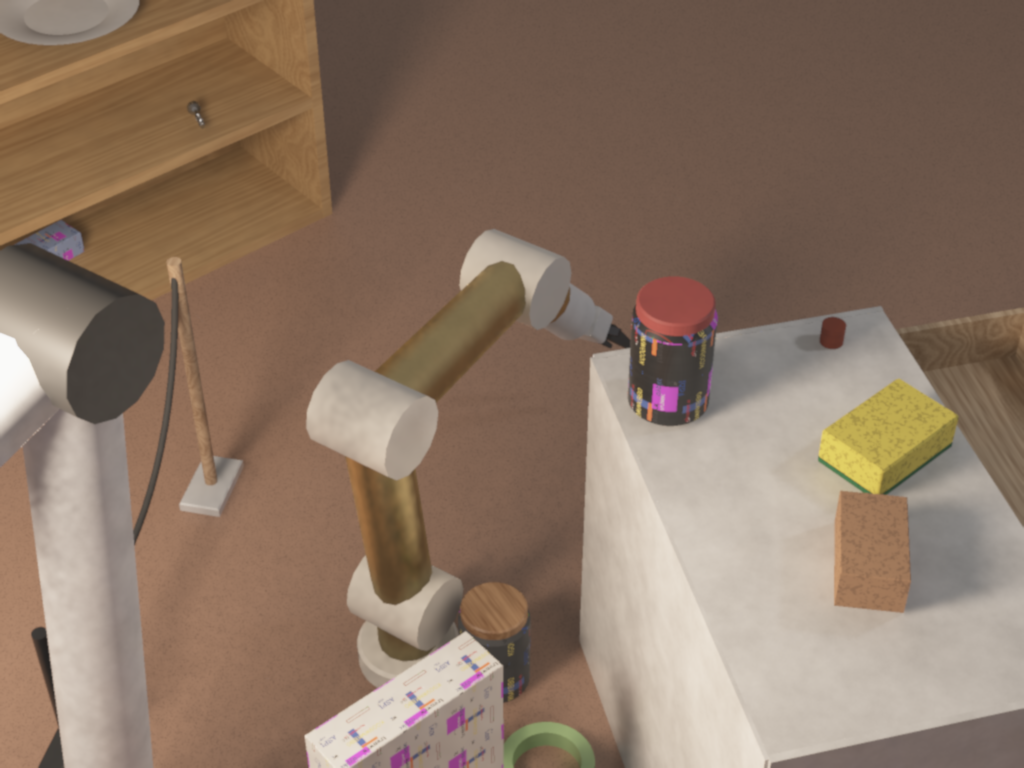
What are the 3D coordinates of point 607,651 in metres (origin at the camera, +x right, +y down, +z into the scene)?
(0.105, 0.295, 1.879)

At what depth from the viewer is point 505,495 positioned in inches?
86.69

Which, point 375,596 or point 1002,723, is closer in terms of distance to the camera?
point 1002,723

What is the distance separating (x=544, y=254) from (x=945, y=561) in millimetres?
643

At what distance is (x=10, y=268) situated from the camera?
4.332ft

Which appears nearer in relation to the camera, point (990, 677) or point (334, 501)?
point (990, 677)

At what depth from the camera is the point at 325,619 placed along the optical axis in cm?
204.9

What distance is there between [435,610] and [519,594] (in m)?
0.096

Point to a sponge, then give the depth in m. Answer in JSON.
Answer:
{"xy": [887, 438], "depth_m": 1.578}

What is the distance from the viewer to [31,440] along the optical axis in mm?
1367

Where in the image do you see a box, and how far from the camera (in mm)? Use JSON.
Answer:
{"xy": [871, 552], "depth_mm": 1470}

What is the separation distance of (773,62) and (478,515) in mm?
1199

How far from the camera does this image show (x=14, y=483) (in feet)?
7.281

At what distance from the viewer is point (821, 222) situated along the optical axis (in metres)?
2.637

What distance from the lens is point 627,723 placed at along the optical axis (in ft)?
6.036

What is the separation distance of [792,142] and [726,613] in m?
1.478

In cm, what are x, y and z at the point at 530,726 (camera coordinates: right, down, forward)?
(2.1, 38.2, 190.2)

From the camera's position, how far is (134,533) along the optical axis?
6.432ft

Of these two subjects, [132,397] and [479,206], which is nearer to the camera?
[132,397]
